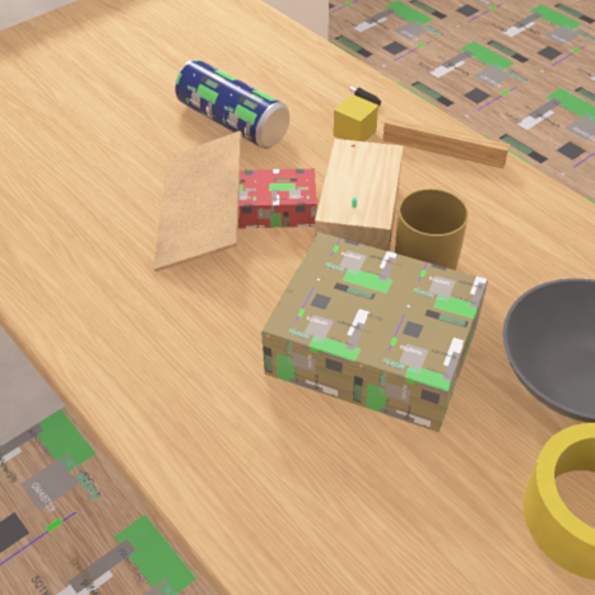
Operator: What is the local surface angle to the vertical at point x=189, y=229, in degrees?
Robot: 68
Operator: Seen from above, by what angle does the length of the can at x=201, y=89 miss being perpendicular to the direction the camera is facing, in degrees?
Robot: 41
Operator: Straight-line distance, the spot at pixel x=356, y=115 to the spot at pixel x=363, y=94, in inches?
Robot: 3
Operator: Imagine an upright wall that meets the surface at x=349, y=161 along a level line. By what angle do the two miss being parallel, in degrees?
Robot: 90
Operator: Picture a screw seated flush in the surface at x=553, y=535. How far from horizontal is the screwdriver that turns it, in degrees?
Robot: 0
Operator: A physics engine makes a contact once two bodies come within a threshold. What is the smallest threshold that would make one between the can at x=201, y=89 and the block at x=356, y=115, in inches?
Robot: 2
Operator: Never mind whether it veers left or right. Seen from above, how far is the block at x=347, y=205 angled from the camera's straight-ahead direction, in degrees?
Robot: 11
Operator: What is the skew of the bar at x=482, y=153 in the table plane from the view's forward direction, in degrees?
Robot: 68
